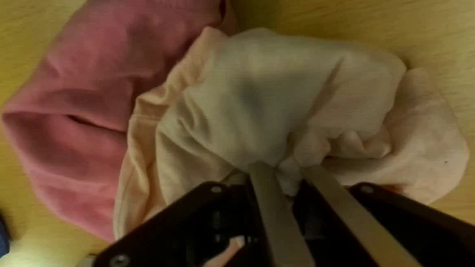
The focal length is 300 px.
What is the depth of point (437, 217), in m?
0.091
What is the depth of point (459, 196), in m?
0.193
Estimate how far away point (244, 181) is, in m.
0.123
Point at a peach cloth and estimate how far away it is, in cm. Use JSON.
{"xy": [277, 99], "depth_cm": 12.9}
